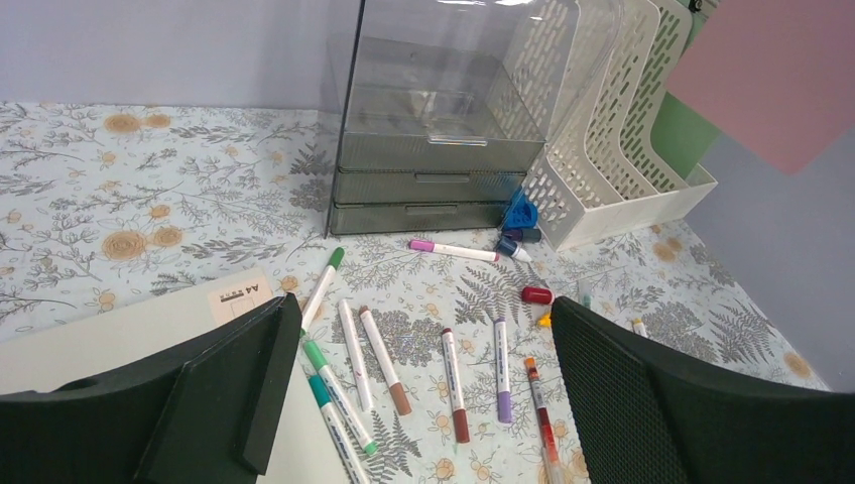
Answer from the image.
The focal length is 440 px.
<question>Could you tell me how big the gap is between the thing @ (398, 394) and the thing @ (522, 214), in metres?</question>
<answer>0.24 m</answer>
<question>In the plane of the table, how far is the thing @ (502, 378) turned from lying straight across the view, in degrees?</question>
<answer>89 deg</answer>
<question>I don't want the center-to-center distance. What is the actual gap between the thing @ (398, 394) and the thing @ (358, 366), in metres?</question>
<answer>0.01 m</answer>
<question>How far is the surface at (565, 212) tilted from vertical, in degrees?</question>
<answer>0 deg</answer>
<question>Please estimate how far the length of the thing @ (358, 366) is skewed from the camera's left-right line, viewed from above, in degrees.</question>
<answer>71 deg</answer>
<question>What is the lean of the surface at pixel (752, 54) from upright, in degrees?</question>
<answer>4 deg</answer>
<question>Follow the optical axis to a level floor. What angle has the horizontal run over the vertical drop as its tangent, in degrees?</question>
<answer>43 deg</answer>
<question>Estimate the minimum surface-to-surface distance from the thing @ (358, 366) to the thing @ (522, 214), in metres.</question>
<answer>0.26 m</answer>
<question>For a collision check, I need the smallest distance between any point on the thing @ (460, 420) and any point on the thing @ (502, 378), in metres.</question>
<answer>0.04 m</answer>
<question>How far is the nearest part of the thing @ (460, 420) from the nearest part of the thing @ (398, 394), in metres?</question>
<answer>0.04 m</answer>
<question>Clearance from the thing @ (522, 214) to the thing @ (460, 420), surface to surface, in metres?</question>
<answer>0.19 m</answer>
